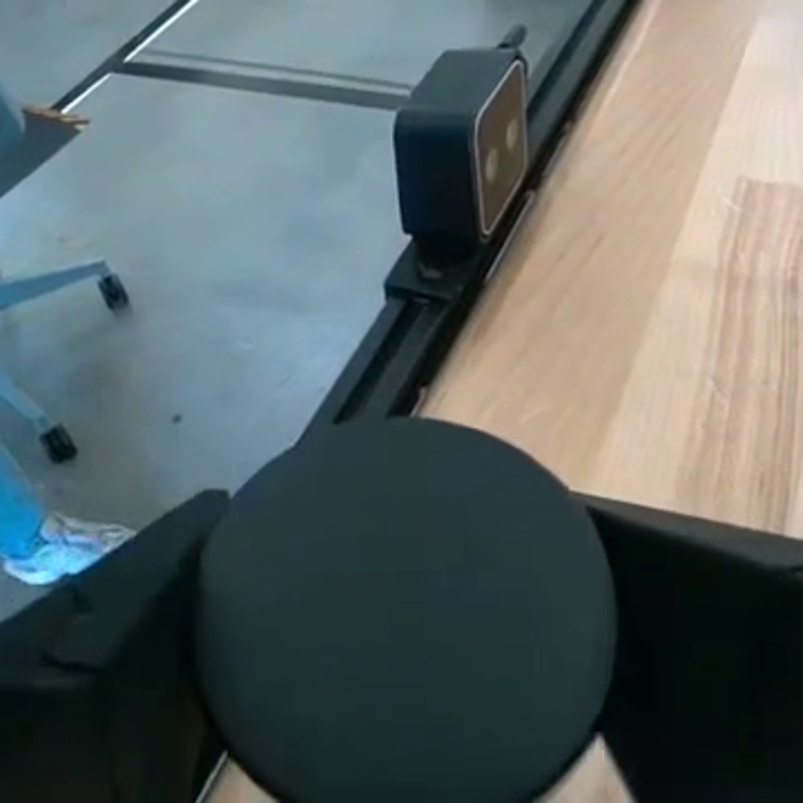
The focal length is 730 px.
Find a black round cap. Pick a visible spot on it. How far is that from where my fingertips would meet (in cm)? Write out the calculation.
Where the fingertips would meet: at (386, 519), depth ≈ 10.9 cm
Black round cap: at (398, 592), depth ≈ 7.7 cm
Forward = object depth − fingertip depth = 7.7 − 10.9 = -3.2 cm
Right of the fingertips ≈ -0.2 cm
Down from the fingertips ≈ 0.2 cm
Straight-line distance = √(forward² + right² + down²) = √((-3.2)² + (-0.2)² + 0.2²) = 3.2 cm
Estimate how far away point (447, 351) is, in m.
0.232
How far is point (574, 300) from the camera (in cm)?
23.3
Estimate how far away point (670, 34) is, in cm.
32.0
